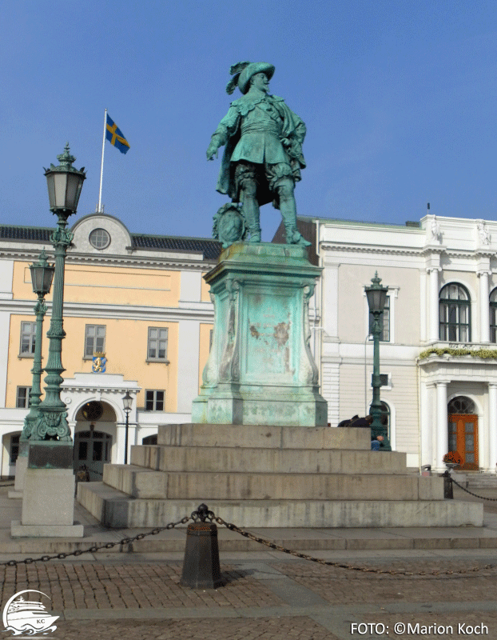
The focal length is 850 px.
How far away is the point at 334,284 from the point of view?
48.2 meters

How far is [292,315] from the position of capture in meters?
14.2

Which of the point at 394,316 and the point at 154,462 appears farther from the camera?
the point at 394,316

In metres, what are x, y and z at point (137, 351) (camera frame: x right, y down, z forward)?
(-5.97, 1.70, 45.69)

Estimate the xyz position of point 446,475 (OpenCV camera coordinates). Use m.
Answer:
(4.23, 3.32, 18.12)

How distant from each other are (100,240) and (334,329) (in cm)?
1391

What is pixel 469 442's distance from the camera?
4762cm

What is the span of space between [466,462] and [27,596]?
139 feet

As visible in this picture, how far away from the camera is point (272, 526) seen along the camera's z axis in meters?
11.6

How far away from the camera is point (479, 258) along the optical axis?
161 ft

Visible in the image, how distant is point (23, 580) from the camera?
8406mm

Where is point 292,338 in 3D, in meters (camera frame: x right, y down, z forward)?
(0.74, 0.31, 14.11)

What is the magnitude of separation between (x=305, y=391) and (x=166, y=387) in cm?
3230

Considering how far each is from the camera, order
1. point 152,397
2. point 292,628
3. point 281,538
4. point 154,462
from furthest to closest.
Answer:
point 152,397 > point 154,462 > point 281,538 > point 292,628

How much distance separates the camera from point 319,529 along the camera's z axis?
38.6 ft

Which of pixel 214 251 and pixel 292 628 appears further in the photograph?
pixel 214 251

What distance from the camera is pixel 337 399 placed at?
4716 centimetres

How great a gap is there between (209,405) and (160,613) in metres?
6.68

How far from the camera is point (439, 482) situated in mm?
12906

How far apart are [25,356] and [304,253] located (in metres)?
32.3

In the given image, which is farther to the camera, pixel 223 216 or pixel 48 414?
pixel 223 216

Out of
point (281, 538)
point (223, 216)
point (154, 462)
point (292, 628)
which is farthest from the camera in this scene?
point (223, 216)

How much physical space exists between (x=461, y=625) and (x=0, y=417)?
37.4m
